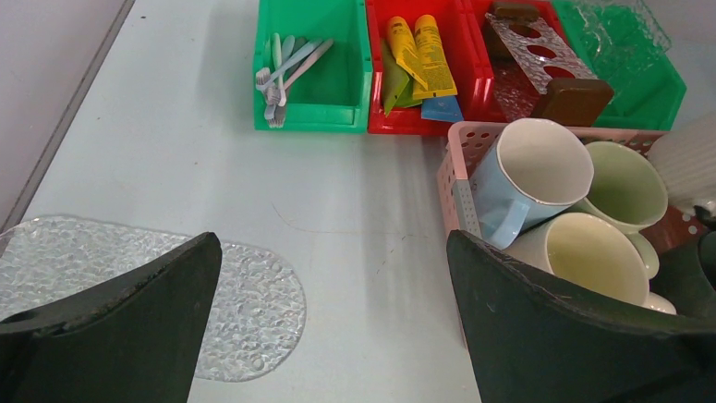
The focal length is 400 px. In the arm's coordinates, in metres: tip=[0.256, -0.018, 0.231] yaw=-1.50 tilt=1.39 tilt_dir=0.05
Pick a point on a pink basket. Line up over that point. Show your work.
Pink basket: at (473, 135)
Where the gripper would land: (311, 343)
Error right in the picture ≈ 0.150 m
Error up in the picture ≈ 0.182 m
Picture right, in the arm's axes = (cos(yaw), sin(yaw)) = (cos(-1.50), sin(-1.50)) = (0.071, -0.997)
Picture up, in the arm's axes = (-sin(yaw), cos(yaw)) = (0.997, 0.071)
Move = error right * picture right + error up * picture up = 0.150 * (0.071, -0.997) + 0.182 * (0.997, 0.071) = (0.192, -0.137) m
Goal = tip + move = (0.256, -0.018) + (0.192, -0.137) = (0.448, -0.155) m
Distance to move = sqrt(0.192^2 + (-0.137)^2) = 0.236 m
Lined up to begin with (within 0.02 m)? 0.236 >= 0.02, so no
